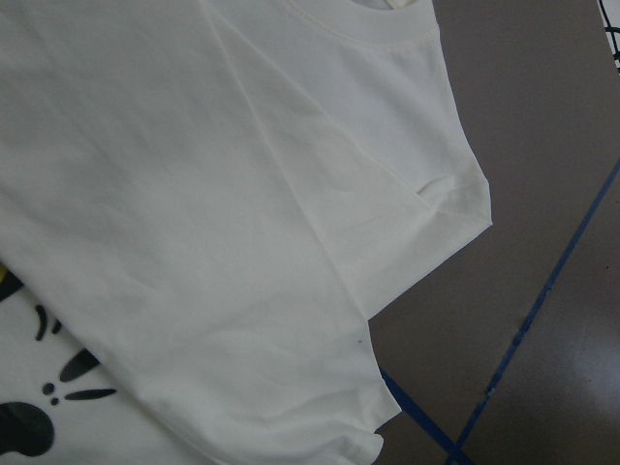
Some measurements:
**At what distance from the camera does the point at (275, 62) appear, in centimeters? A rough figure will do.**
Estimated at 24 centimeters.

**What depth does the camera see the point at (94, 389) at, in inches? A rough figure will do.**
About 8 inches.

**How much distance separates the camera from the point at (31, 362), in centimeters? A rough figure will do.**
Roughly 19 centimeters.

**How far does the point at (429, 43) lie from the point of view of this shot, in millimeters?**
Approximately 304 millimeters.

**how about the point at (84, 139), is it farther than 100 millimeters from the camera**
yep

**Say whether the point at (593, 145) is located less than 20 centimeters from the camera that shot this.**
nope

